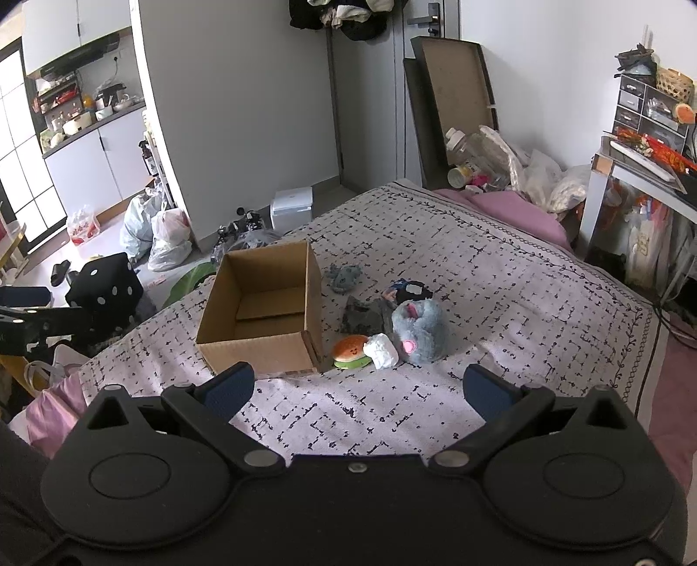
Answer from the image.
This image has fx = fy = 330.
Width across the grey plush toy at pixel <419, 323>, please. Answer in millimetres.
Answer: I'd put it at 72 mm.
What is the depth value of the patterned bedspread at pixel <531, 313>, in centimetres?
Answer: The depth is 48.3 cm.
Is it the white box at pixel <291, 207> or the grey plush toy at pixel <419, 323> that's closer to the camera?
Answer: It looks like the grey plush toy is nearer.
